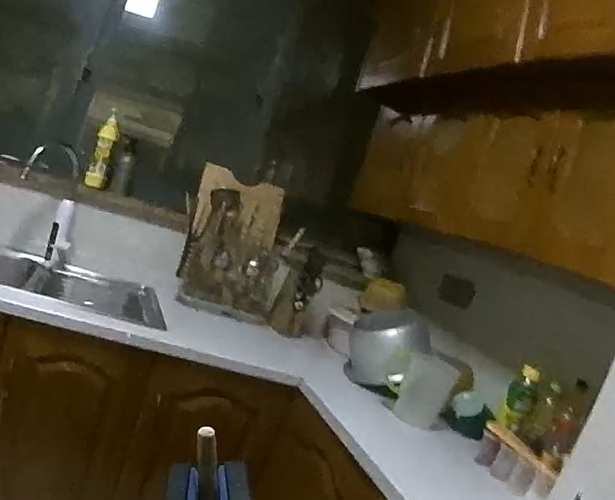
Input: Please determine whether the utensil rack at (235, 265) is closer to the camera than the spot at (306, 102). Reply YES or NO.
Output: YES
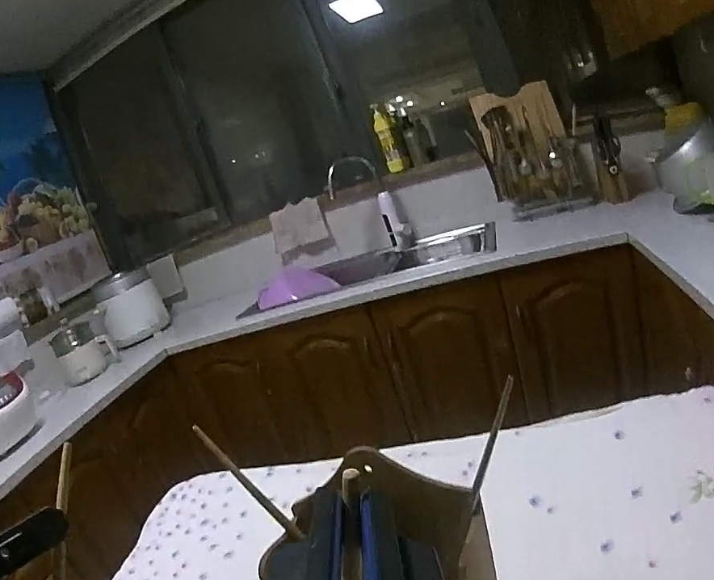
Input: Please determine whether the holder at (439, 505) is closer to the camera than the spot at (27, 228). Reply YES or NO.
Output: YES
